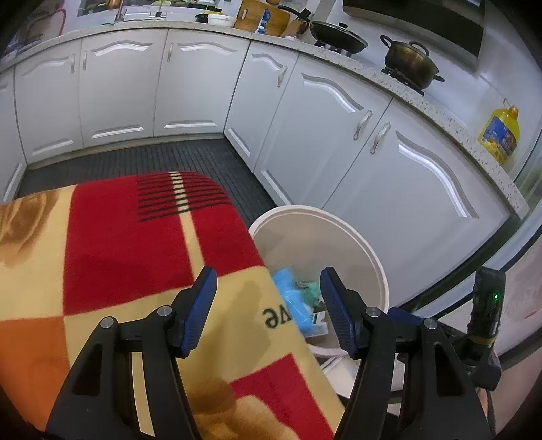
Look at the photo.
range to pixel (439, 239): 40.3 cm.
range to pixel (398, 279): 52.7 cm.
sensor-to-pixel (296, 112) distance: 73.5 cm.
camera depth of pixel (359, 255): 38.2 cm.
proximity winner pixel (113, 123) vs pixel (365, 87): Pixel (365, 87).
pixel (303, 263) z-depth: 47.3 cm.
